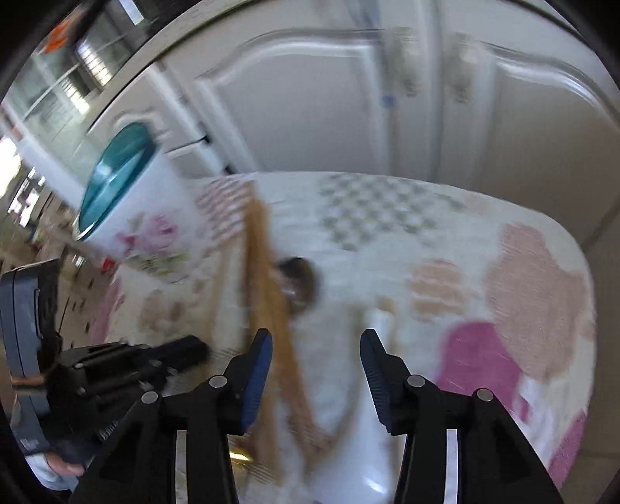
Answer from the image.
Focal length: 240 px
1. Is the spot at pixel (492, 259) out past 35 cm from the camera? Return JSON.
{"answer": false}
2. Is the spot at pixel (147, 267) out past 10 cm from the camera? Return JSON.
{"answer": true}
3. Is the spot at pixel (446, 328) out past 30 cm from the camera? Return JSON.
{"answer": false}
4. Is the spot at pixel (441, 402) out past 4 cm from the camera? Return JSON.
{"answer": true}
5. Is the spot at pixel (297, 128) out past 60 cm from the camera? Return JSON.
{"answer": false}
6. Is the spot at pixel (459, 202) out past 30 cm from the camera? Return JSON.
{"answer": false}
